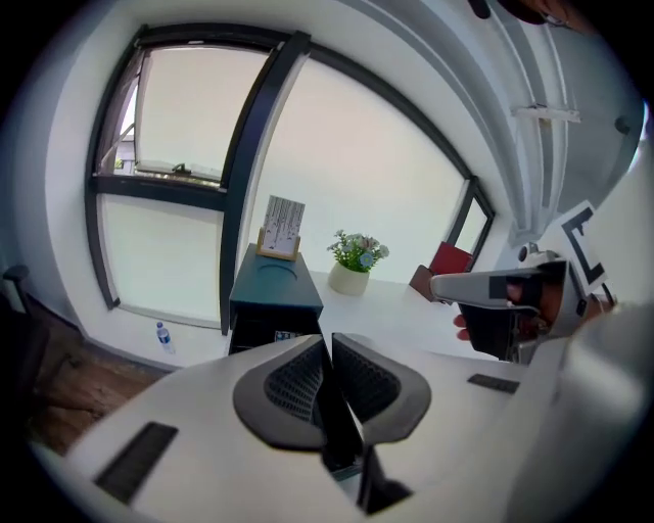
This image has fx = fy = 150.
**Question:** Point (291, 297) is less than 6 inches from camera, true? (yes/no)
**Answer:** no

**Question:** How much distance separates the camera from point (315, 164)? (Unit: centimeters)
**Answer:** 67.2 centimeters

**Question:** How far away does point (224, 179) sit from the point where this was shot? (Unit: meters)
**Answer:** 0.518 meters

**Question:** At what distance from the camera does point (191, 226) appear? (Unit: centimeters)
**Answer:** 58.7 centimeters

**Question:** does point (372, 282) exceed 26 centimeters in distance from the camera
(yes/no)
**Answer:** yes

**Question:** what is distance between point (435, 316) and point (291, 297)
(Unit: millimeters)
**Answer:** 555 millimeters

